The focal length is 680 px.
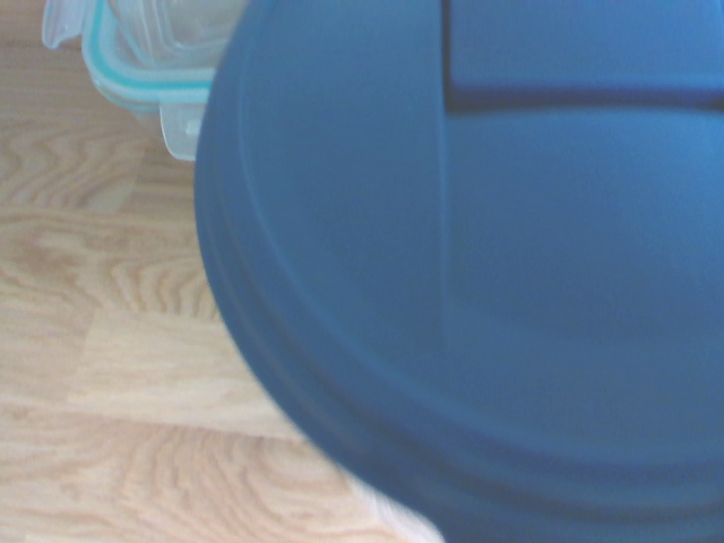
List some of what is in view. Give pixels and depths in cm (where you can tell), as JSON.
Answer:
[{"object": "teal-rimmed food container", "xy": [160, 74], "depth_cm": 30.7}, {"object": "blue lid", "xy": [475, 260]}]

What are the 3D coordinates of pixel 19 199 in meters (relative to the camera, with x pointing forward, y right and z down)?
(0.356, -0.177, -0.034)

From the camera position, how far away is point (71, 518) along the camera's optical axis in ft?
0.965

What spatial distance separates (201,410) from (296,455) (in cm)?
4.8

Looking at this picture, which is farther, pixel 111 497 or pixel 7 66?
pixel 7 66

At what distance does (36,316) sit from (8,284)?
24mm

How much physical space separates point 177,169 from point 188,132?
0.057 meters

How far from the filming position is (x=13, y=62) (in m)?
0.393

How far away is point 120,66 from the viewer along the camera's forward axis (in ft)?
1.009

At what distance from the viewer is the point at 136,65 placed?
1.014ft

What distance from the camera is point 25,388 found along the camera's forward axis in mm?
316

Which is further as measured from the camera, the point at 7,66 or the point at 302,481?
the point at 7,66

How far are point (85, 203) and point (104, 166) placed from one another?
0.074 ft

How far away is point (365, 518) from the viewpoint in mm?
291

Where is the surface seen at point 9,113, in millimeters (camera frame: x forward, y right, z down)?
(378, -193, -83)

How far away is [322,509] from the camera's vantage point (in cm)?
29.3

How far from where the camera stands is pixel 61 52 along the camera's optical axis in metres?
0.395

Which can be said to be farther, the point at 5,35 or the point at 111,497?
the point at 5,35
